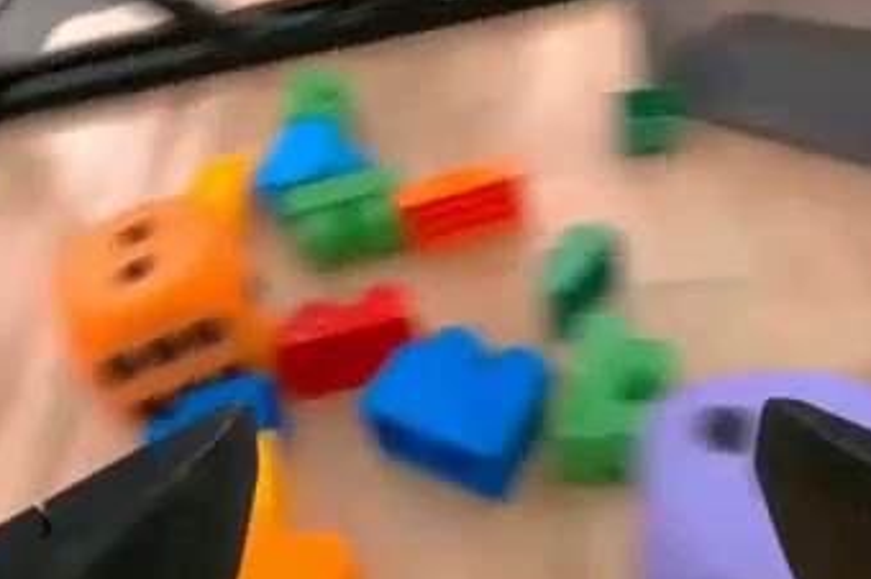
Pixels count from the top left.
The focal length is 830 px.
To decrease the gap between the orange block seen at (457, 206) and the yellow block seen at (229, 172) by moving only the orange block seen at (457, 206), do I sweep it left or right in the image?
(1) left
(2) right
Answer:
(1) left
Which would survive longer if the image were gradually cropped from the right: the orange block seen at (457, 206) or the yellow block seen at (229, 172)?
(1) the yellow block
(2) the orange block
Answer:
(1) the yellow block
